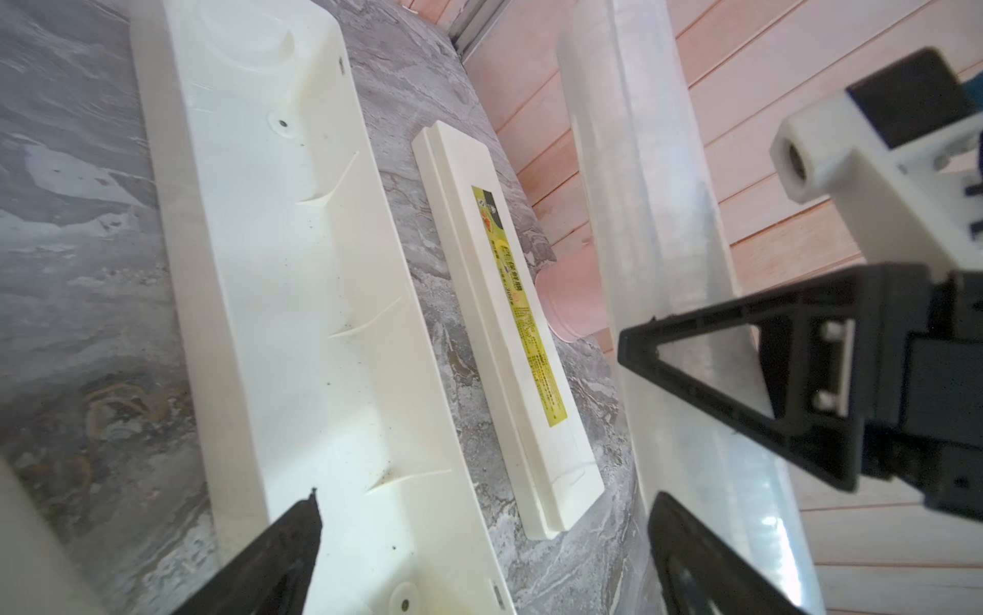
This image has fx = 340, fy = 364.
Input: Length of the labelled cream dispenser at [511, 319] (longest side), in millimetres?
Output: 329 millimetres.
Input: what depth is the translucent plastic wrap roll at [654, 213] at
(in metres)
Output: That's 0.166 metres.
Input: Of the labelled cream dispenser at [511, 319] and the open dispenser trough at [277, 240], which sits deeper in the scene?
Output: The more distant is the labelled cream dispenser.
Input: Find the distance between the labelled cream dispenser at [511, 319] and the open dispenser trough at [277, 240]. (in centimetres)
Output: Around 17.2 centimetres, point to point.
